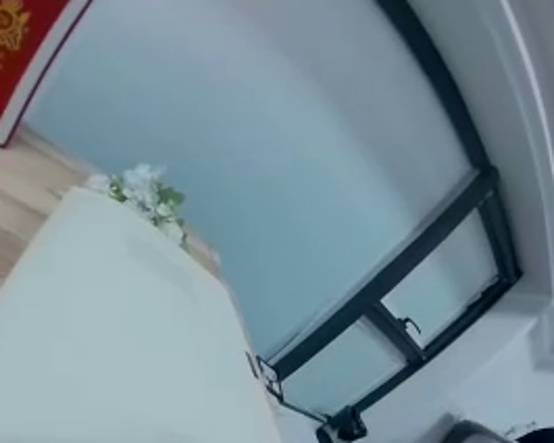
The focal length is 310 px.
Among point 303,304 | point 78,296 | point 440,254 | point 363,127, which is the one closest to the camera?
point 78,296

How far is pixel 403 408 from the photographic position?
74.65 inches

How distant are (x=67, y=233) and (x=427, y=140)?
4.867 ft

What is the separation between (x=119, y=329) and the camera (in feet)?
0.590

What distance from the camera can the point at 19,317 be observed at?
0.124 m

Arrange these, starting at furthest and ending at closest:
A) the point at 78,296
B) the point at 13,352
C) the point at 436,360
the point at 436,360 → the point at 78,296 → the point at 13,352

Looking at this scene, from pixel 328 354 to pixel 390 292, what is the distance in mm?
481

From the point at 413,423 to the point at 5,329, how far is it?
2487mm

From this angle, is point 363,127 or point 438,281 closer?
point 363,127

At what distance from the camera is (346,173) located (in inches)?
52.34

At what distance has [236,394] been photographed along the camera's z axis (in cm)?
22.8

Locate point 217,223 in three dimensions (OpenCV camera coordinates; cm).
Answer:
(-22.3, 0.4, 121.3)

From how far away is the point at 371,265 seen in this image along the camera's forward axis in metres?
1.573

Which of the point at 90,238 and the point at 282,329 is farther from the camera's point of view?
the point at 282,329

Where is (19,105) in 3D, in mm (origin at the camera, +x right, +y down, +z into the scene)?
(-350, -195, 365)

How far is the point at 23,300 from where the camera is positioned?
0.135 metres

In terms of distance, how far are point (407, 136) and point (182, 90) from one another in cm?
90.0

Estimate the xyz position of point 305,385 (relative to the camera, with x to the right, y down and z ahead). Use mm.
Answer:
(210, 967, 1761)

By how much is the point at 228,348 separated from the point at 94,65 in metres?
0.995

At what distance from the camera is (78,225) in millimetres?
252

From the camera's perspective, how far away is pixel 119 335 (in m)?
0.175

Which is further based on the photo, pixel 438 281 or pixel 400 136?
pixel 438 281

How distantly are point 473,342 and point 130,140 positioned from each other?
2.229 meters
